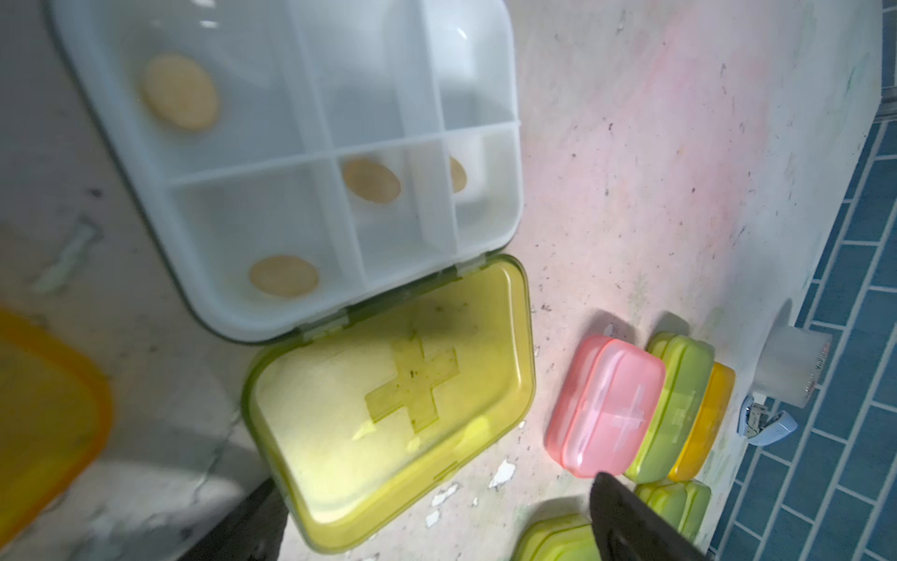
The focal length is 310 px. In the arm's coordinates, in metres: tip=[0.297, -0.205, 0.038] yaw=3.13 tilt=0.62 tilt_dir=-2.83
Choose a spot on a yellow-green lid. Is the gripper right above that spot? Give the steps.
Yellow-green lid: at (375, 404)
Spot straight below the gripper: (400, 432)
Error right in the picture ~ -0.008 m
Error up in the picture ~ 0.014 m
Picture right, in the arm's axes = (cos(yaw), sin(yaw)) = (cos(3.13), sin(3.13)) = (-1.000, 0.012)
Picture up, in the arm's axes = (-sin(yaw), cos(yaw)) = (-0.012, -1.000)
Move = error right * picture right + error up * picture up = -0.008 * (-1.000, 0.012) + 0.014 * (-0.012, -1.000) = (0.008, -0.014) m
Goal = tip + move = (0.297, -0.205) + (0.008, -0.014) = (0.305, -0.219) m
Length of the move = sqrt(0.008**2 + (-0.014)**2) = 0.016 m
Lined up (within 0.02 m)? 0.016 < 0.02, so yes
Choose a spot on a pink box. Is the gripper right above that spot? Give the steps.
Pink box: at (612, 388)
Spot straight below the gripper: (400, 432)
Error right in the picture ~ 0.108 m
Error up in the picture ~ -0.010 m, after correcting for the viewing angle (in raw pixels, the point is above the landing spot)
Picture right, in the arm's axes = (cos(yaw), sin(yaw)) = (cos(3.13), sin(3.13)) = (-1.000, 0.012)
Picture up, in the arm's axes = (-sin(yaw), cos(yaw)) = (-0.012, -1.000)
Move = error right * picture right + error up * picture up = 0.108 * (-1.000, 0.012) + (-0.010) * (-0.012, -1.000) = (-0.108, 0.011) m
Goal = tip + move = (0.297, -0.205) + (-0.108, 0.011) = (0.189, -0.194) m
Length of the move = sqrt((-0.108)**2 + 0.011**2) = 0.109 m
Lined up (within 0.02 m)? 0.109 >= 0.02, so no
